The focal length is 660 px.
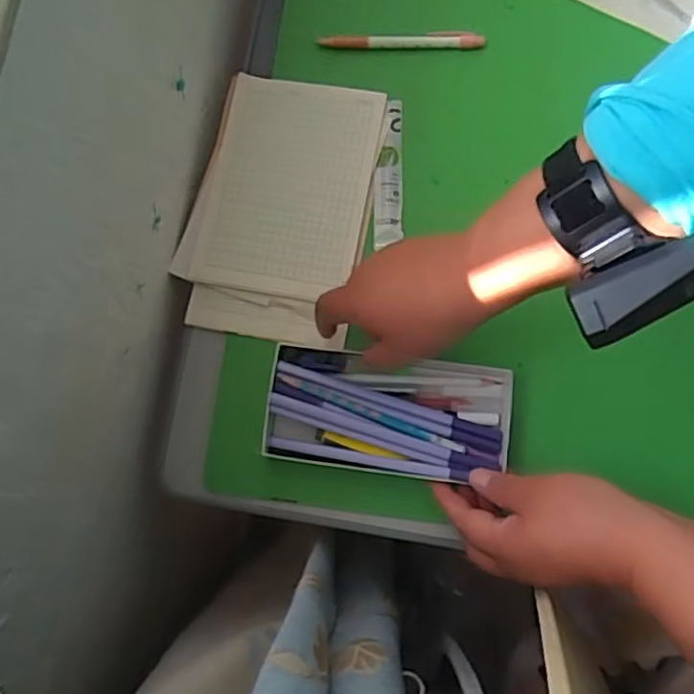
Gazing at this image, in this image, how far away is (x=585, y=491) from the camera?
39.5cm

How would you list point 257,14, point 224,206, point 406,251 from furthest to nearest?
point 257,14
point 224,206
point 406,251

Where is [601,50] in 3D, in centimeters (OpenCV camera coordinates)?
(22.5, -26.2, 57.9)

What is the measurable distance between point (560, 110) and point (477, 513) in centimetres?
35.6

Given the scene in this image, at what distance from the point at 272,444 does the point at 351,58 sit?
1.130ft

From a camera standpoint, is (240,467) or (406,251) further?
(240,467)

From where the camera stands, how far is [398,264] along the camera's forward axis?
0.44 meters

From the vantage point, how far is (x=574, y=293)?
0.34 m

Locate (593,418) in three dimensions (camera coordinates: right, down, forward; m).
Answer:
(0.235, 0.068, 0.625)

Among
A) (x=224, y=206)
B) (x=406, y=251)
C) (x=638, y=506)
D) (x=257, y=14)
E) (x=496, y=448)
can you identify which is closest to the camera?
(x=638, y=506)

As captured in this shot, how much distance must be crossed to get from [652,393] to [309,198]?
0.36 metres

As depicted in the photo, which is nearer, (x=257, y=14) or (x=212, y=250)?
(x=212, y=250)

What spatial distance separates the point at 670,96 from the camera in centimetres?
30.4

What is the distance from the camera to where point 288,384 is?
49.1 centimetres

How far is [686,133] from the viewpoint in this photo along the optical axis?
0.30 m

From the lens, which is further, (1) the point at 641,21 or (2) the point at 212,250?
(1) the point at 641,21

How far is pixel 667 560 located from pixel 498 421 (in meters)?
0.17

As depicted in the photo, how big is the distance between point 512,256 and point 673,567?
0.611ft

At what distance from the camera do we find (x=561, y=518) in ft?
1.29

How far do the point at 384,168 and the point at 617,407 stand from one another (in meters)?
0.31

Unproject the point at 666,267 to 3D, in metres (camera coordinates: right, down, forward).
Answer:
(0.158, -0.039, 0.324)

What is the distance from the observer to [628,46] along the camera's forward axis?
0.58m

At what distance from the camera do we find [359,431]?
48.5cm
